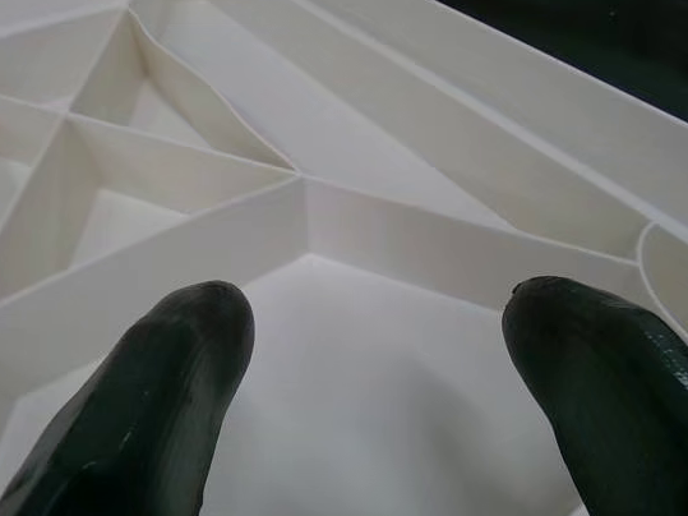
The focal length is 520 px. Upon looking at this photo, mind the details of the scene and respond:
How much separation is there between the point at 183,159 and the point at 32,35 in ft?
0.311

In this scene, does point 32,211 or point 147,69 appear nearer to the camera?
point 32,211

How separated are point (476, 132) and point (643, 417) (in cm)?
12.8

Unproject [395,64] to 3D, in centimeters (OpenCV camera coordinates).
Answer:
(2.0, -7.3, 20.0)

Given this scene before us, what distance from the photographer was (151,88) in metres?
0.221

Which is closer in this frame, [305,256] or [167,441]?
[167,441]

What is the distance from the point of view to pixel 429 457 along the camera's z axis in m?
0.120

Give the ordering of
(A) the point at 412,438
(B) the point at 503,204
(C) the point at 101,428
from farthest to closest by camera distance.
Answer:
(B) the point at 503,204, (A) the point at 412,438, (C) the point at 101,428

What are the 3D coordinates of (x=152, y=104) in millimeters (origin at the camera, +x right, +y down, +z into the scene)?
(-79, -64, 218)

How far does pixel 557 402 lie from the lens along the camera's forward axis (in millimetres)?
82

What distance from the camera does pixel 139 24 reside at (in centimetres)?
21.9

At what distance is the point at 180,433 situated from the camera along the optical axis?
6.5 centimetres

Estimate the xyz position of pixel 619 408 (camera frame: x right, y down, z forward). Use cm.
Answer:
(3.6, 1.9, 6.8)

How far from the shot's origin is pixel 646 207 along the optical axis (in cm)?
14.8

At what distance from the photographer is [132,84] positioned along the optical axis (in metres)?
0.214

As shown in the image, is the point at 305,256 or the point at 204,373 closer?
the point at 204,373

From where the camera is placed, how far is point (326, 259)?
16.1 cm

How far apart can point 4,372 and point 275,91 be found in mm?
144

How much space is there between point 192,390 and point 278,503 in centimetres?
5.7

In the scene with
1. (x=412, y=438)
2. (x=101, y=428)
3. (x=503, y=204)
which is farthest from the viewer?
(x=503, y=204)

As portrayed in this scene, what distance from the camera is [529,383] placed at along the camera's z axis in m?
0.092

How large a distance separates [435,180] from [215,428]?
12.7cm

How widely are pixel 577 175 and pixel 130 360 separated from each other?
0.138 meters
